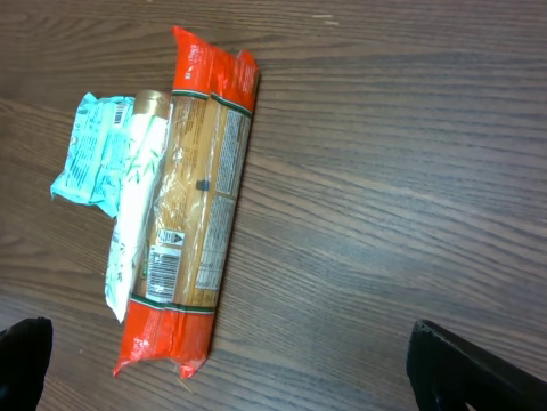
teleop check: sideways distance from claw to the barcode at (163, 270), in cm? 5.3 to the left
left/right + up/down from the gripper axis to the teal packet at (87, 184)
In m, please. 0.146 to the left and 0.068 down
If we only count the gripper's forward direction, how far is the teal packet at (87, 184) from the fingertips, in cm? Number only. 28.1
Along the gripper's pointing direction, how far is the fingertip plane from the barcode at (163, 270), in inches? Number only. 7.2
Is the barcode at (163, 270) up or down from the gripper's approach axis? down
